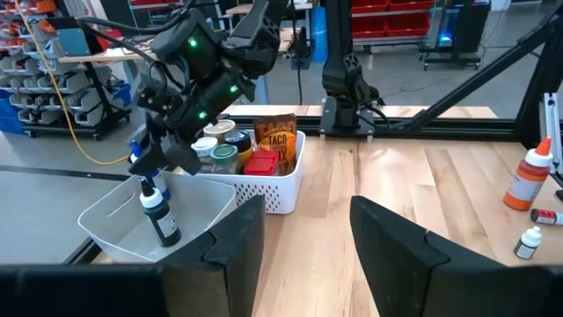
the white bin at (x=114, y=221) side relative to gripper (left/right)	Left
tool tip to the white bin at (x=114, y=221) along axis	28.1 centimeters
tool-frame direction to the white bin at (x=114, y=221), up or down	Down
